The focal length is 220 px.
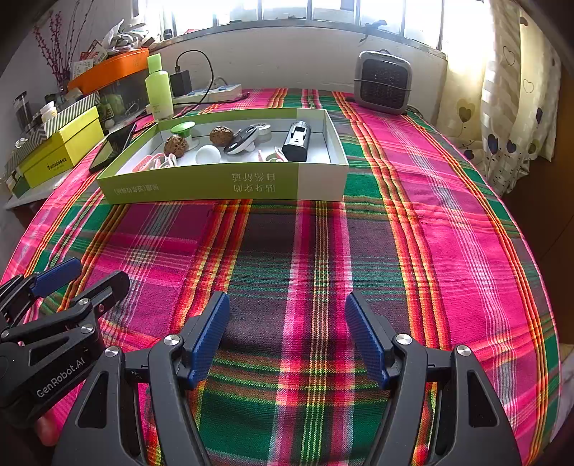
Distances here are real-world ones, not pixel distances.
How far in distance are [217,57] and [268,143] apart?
523 millimetres

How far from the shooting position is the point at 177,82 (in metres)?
0.390

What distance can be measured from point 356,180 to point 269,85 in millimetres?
542

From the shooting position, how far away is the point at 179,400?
4.4 centimetres

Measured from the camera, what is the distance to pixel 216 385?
0.300 feet

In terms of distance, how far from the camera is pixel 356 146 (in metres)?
0.247

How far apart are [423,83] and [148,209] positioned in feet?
2.544

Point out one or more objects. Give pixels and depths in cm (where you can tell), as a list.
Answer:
- curtain (517, 108)
- white ball (208, 155): 19.6 cm

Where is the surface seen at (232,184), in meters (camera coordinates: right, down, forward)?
(-0.041, -0.044, 0.166)

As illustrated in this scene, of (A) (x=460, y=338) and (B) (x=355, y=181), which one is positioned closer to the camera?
(A) (x=460, y=338)

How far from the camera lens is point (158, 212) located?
0.570 feet

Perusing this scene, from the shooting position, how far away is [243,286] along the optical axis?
130 mm

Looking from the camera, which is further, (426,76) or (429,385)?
(426,76)

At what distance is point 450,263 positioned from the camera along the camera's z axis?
0.443 ft

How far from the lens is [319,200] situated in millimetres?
177

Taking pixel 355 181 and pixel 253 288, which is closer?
pixel 253 288

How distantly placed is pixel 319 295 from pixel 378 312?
0.122 feet

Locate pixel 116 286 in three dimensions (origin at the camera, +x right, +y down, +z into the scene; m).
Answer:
(-0.109, 0.030, 0.110)
